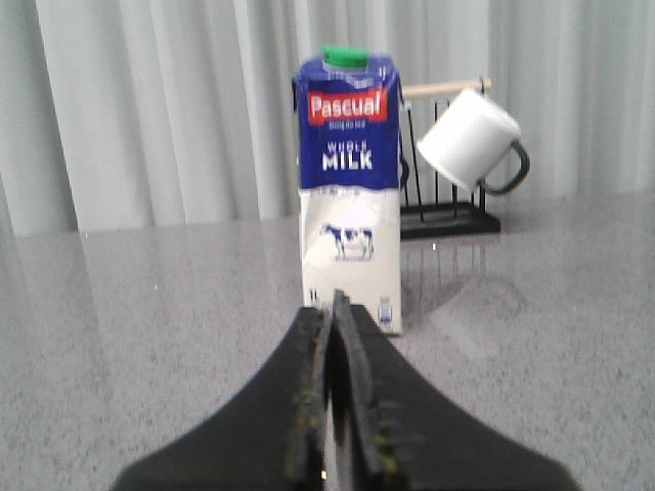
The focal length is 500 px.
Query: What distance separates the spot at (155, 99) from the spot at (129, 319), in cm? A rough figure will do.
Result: I get 41 cm.
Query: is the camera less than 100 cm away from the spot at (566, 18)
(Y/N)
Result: Y
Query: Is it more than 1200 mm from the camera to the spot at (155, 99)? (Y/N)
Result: N
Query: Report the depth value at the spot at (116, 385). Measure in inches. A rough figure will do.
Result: It's 13 in away.
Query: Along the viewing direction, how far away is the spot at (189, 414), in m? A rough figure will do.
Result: I'd estimate 0.30 m.
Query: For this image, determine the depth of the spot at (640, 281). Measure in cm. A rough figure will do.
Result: Approximately 44 cm.
